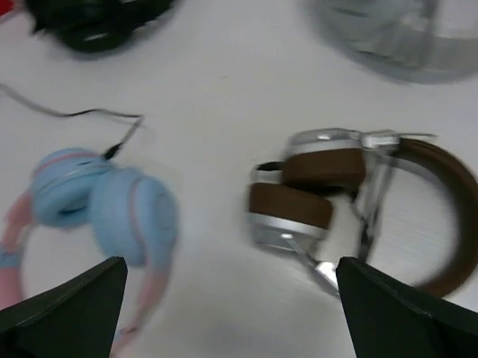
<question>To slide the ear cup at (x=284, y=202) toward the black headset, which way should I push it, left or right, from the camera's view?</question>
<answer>left</answer>
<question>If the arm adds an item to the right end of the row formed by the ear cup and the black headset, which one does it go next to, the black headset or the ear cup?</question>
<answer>the ear cup</answer>
